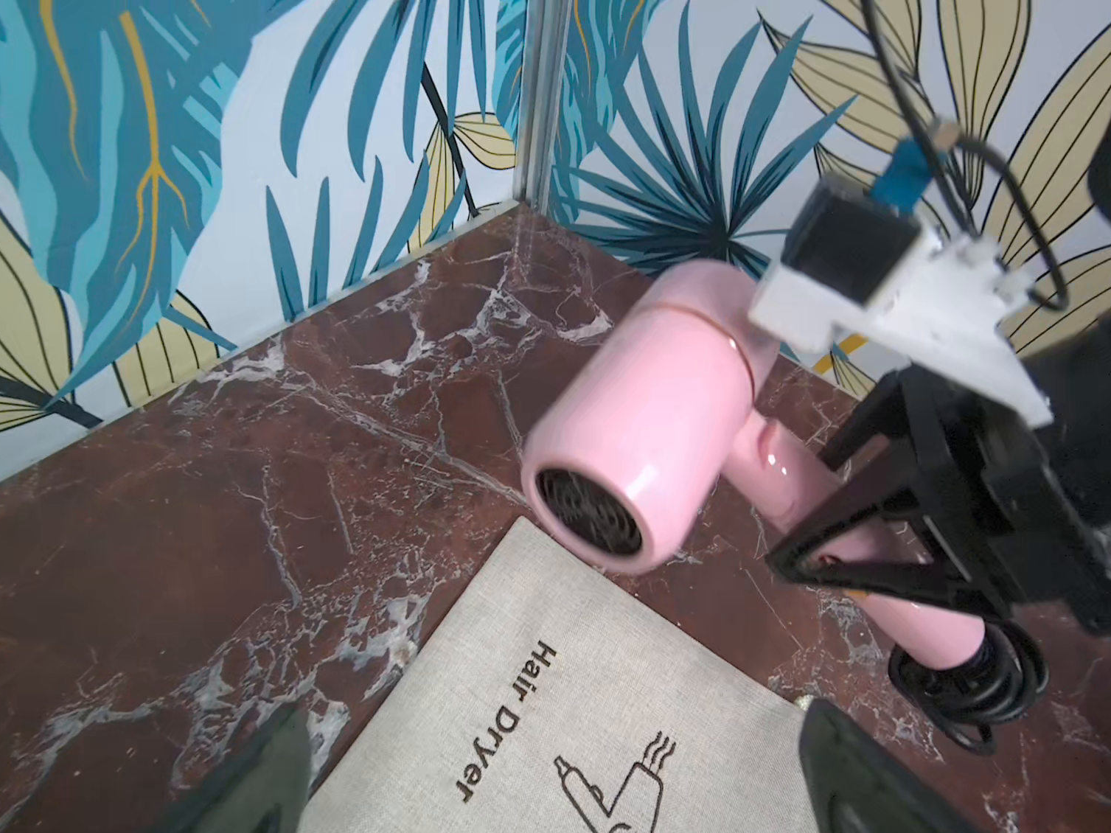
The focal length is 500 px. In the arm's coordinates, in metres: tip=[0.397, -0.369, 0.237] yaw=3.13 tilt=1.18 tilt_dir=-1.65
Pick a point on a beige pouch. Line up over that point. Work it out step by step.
Beige pouch: at (536, 727)
Where the gripper would land: (483, 831)
Error right in the image: about 0.026 m
Error up in the image: about 0.046 m
Image right, in the arm's axes = (cos(yaw), sin(yaw)) = (cos(3.13), sin(3.13)) = (-1.000, 0.012)
Image up, in the arm's axes = (-sin(yaw), cos(yaw)) = (-0.012, -1.000)
Move = error right * image right + error up * image up = 0.026 * (-1.000, 0.012) + 0.046 * (-0.012, -1.000) = (-0.027, -0.046) m
New position = tip + move = (0.397, -0.369) + (-0.027, -0.046) = (0.370, -0.415) m
Length of the move = sqrt((-0.027)^2 + (-0.046)^2) = 0.053 m
Lined up before the move (within 0.02 m)? 0.053 >= 0.02, so no
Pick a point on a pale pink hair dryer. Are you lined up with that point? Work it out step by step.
Pale pink hair dryer: at (643, 429)
Where the gripper would land: (483, 831)
Error right in the image: about 0.034 m
Error up in the image: about 0.090 m
Image right, in the arm's axes = (cos(yaw), sin(yaw)) = (cos(3.13), sin(3.13)) = (-1.000, 0.012)
Image up, in the arm's axes = (-sin(yaw), cos(yaw)) = (-0.012, -1.000)
Move = error right * image right + error up * image up = 0.034 * (-1.000, 0.012) + 0.090 * (-0.012, -1.000) = (-0.035, -0.090) m
New position = tip + move = (0.397, -0.369) + (-0.035, -0.090) = (0.362, -0.459) m
Length of the move = sqrt((-0.035)^2 + (-0.090)^2) = 0.097 m
Lined up (within 0.02 m)? 0.097 >= 0.02, so no
